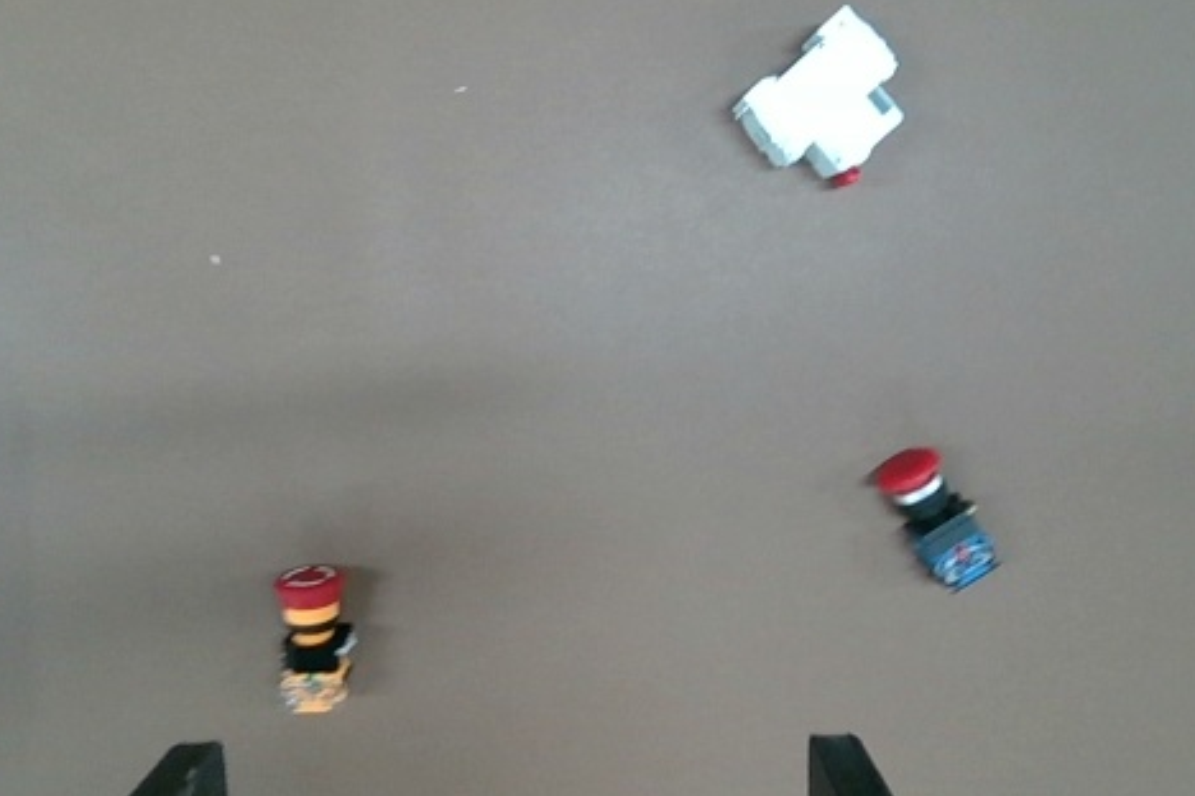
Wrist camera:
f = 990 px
### Ignore everything else; how wide is the white breaker?
A. 16cm
B. 8cm
C. 30cm
B

### What depth would a depth sensor at the camera report for the red-and-yellow button?
A. 77cm
B. 55cm
C. 109cm
B

### What's the length of the vector from the white breaker seen at [820, 95] to the red-and-yellow button seen at [312, 636]?
A. 29cm
B. 40cm
B

